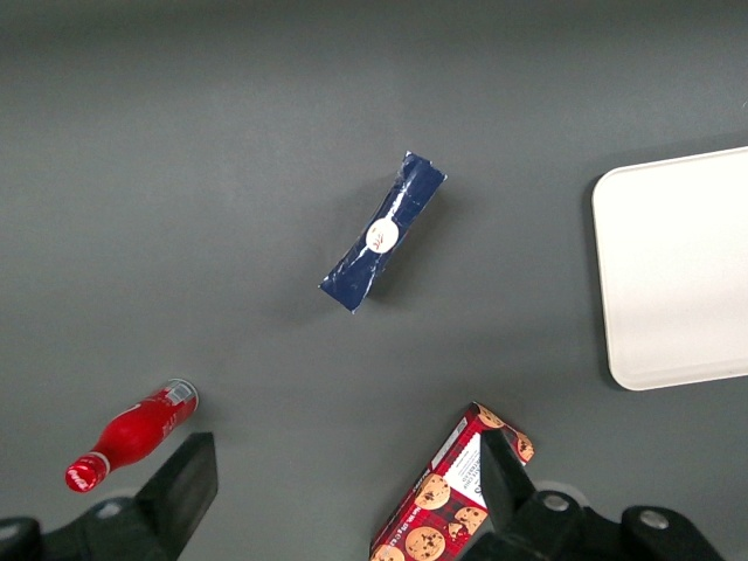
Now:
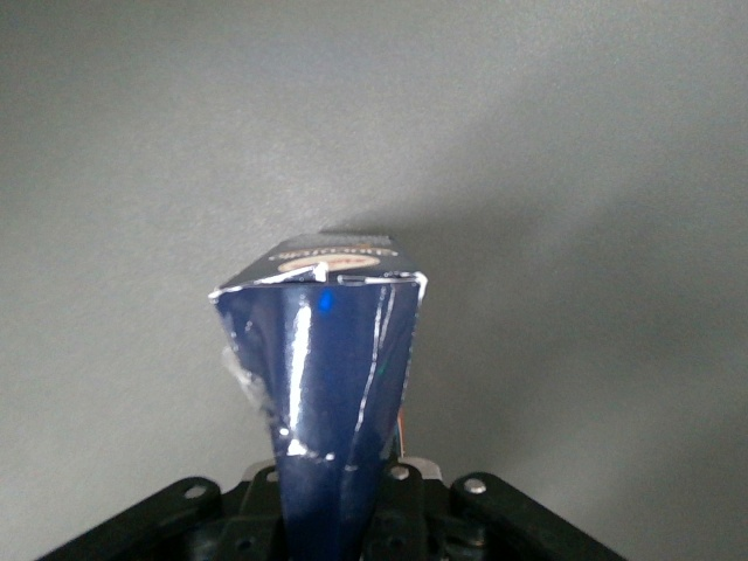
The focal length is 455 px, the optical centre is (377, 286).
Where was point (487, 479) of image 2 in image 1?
on the gripper
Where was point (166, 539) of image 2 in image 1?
on the gripper
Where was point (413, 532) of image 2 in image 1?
on the gripper
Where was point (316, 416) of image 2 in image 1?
moved
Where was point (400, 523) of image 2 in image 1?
on the gripper
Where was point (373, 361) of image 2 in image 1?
moved
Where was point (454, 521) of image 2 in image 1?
on the gripper
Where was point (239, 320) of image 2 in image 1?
moved
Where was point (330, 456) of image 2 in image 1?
moved
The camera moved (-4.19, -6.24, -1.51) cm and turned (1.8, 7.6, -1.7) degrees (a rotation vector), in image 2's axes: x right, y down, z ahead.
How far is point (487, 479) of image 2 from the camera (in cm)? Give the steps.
In image 1: it moves with the camera, so can't triangulate
Depth by eye ≈ 10.9 cm
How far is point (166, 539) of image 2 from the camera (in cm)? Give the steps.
In image 1: it moves with the camera, so can't triangulate
Depth by eye ≈ 9.8 cm
